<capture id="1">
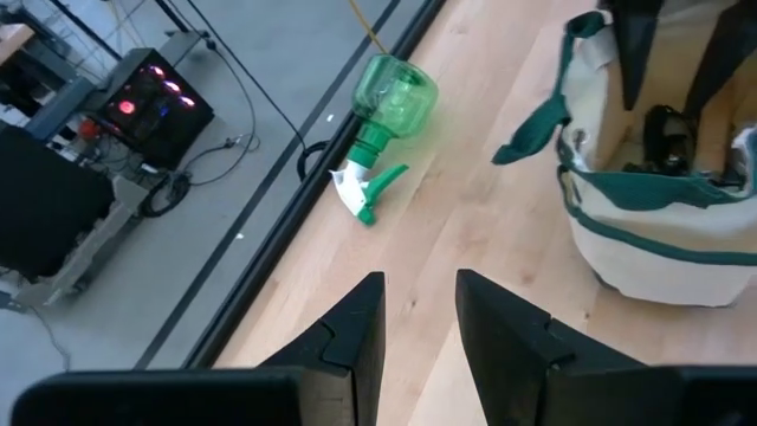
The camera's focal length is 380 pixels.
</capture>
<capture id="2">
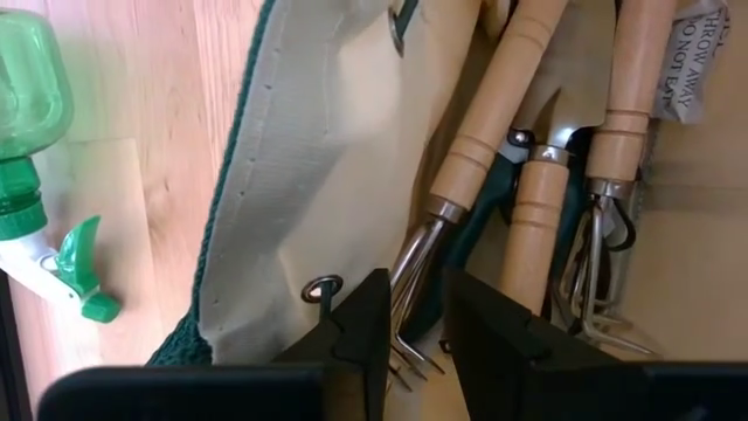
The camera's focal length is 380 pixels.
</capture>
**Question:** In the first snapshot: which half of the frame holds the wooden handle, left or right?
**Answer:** Right

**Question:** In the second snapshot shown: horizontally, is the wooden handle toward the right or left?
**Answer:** Right

